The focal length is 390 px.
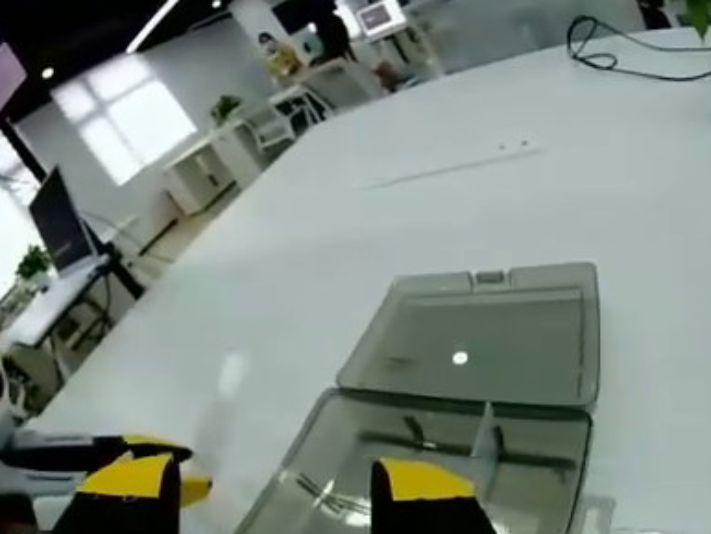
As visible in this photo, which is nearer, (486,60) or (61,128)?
(486,60)

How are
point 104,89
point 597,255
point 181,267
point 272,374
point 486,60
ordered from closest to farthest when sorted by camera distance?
point 597,255 < point 272,374 < point 181,267 < point 486,60 < point 104,89

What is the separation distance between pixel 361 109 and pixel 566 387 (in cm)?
108.8

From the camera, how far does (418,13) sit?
57.72 inches

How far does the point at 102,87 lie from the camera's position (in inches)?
159.24

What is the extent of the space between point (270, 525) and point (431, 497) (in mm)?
147

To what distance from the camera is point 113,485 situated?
7.3 centimetres

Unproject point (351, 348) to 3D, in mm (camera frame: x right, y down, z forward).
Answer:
(-2, 69, 330)

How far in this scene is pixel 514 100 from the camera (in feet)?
2.033

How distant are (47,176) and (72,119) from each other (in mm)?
4495

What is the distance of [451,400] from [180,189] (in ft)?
15.885

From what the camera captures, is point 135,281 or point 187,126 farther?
point 187,126

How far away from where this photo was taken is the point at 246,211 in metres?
0.832

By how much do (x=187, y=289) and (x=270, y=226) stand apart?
7.21 inches

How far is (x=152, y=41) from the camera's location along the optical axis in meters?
4.540

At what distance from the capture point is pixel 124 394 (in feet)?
1.453

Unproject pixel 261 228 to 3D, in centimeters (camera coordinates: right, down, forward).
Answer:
(-16.9, -7.1, 68.9)

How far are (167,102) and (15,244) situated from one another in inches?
112.93

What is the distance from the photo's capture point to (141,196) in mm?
4405

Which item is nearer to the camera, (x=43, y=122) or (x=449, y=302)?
(x=449, y=302)

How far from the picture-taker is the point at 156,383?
0.427 metres

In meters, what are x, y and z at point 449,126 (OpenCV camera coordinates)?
(0.174, -0.246, 0.651)

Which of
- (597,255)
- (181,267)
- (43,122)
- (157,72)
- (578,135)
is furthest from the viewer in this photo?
(157,72)
